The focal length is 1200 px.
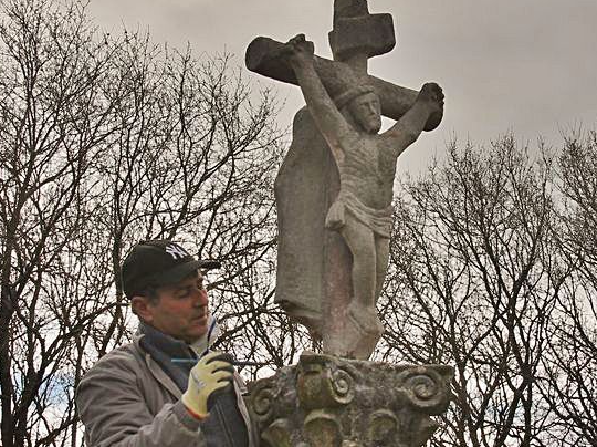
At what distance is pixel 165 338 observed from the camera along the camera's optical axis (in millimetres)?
3916

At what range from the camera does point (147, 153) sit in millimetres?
15936

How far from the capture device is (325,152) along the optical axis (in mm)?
6657

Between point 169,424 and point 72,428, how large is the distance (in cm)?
1108

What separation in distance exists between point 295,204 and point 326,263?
0.48 m

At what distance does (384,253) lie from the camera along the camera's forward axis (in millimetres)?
6244

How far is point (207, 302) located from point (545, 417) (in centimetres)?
1483

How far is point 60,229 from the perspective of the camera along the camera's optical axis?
1467 centimetres

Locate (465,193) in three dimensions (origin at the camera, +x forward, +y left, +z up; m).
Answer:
(19.99, -2.80, 0.51)

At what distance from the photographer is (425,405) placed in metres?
5.21

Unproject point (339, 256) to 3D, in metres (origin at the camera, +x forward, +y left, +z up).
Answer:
(6.25, -0.22, -0.17)

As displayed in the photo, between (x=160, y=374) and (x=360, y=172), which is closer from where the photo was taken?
(x=160, y=374)

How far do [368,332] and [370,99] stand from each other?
4.51ft

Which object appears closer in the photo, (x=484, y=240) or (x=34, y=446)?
(x=34, y=446)

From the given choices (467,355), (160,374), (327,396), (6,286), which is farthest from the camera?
(467,355)

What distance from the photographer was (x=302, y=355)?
5085mm

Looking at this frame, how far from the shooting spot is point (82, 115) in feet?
50.1

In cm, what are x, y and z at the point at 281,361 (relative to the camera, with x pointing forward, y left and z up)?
(1559, 22, -179)

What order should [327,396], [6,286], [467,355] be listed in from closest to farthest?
1. [327,396]
2. [6,286]
3. [467,355]

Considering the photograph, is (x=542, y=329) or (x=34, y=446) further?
(x=542, y=329)

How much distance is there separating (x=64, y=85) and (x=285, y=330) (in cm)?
430

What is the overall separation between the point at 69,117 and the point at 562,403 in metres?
8.65

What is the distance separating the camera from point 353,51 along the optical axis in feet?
22.7
